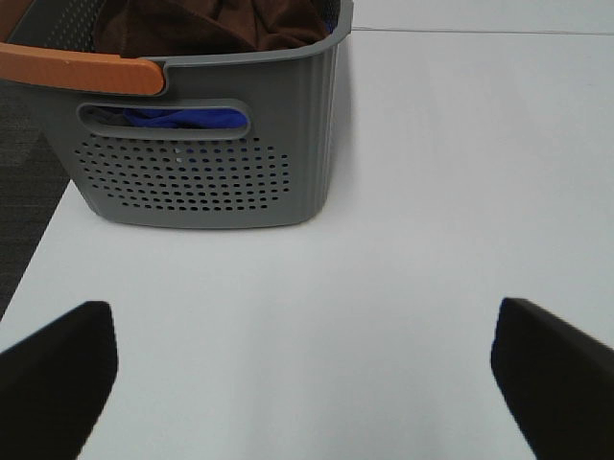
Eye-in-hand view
**please estimate depth for the grey basket at pixel (212,183)
A: 10.2 inches
B: 6.7 inches
C: 4.3 inches
D: 15.6 inches**
D

**Does pixel (165,297) appear closer to the camera than pixel (580,140) in this picture?
A: Yes
B: No**
A

**Pixel (440,268): more than 30 inches from the lens or not?
A: No
B: Yes**
A

